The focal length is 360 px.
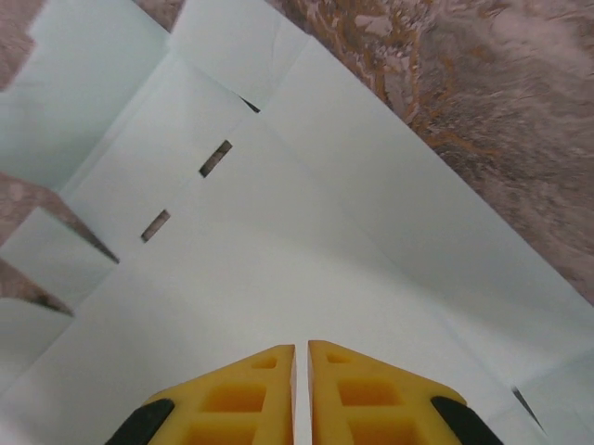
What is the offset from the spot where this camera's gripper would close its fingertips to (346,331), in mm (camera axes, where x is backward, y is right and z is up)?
(-57, 19, -10)

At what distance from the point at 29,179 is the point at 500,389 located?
9.90 inches

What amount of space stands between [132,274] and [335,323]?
0.104 meters

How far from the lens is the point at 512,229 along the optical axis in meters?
0.135

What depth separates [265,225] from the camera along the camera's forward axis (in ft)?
0.530

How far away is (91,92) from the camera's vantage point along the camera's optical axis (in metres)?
0.192

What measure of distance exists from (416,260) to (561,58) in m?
0.092

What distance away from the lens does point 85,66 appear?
0.193 meters

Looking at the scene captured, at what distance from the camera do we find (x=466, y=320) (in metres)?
0.138

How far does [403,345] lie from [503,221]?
0.061m

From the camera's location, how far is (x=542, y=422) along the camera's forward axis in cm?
13.0

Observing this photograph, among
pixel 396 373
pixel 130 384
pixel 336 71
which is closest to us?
pixel 396 373

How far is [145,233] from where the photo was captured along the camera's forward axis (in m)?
0.179

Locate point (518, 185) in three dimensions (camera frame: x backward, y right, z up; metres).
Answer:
(-0.135, 0.082, 0.014)

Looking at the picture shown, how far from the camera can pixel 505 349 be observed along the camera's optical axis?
0.134m

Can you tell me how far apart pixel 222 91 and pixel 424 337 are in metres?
0.140

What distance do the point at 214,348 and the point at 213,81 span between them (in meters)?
0.125

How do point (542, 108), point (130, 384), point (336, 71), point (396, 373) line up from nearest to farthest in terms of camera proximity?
1. point (396, 373)
2. point (542, 108)
3. point (336, 71)
4. point (130, 384)

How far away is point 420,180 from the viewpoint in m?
0.144

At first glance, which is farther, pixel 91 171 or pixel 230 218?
pixel 91 171

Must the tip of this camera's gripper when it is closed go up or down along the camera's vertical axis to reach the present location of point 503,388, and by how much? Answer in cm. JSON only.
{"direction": "down", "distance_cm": 2.6}

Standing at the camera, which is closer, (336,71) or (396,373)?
(396,373)

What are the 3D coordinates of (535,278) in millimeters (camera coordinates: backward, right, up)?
(-132, 87, -20)

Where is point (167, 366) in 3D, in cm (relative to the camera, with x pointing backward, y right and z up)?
(-17.2, -6.3, -6.9)

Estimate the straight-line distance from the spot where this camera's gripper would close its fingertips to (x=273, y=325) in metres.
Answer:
0.067

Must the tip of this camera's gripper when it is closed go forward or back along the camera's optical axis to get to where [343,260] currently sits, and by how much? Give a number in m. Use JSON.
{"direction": "forward", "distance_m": 0.058}

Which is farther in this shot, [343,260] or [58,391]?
[58,391]
